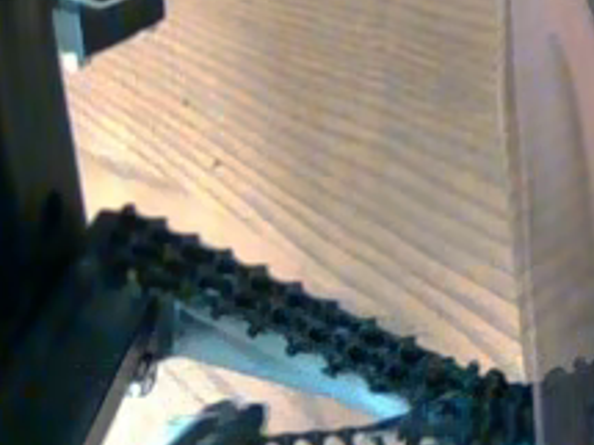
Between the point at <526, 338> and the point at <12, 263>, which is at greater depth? That would be the point at <526, 338>.
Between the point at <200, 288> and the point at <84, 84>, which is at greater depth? That would be the point at <84, 84>.
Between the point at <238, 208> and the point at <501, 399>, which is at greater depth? That would be the point at <238, 208>.
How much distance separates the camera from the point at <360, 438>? 12.1 cm.
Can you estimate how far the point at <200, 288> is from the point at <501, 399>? I'd say 4.9 cm.
